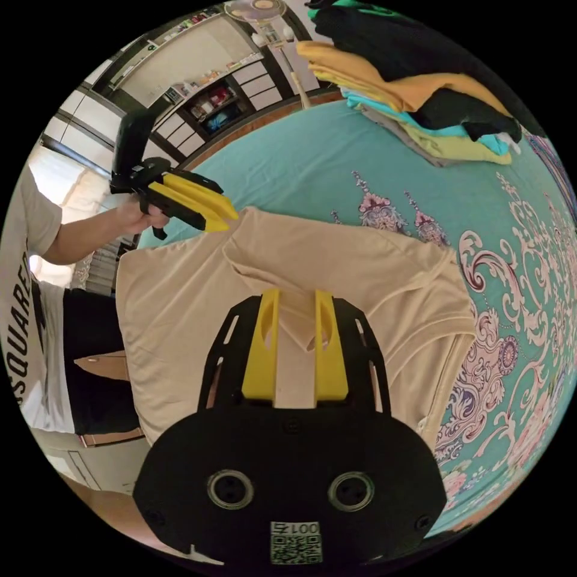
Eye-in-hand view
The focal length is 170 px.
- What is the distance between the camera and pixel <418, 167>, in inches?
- 7.3 in
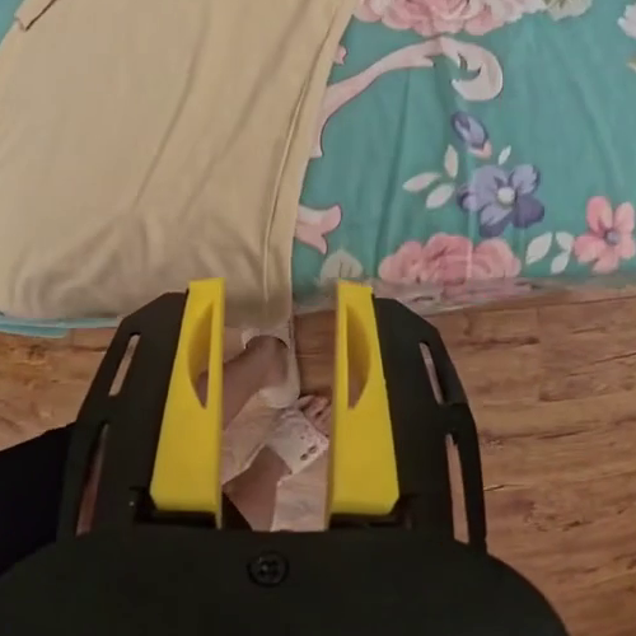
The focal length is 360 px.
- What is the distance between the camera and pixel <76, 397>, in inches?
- 43.2 in
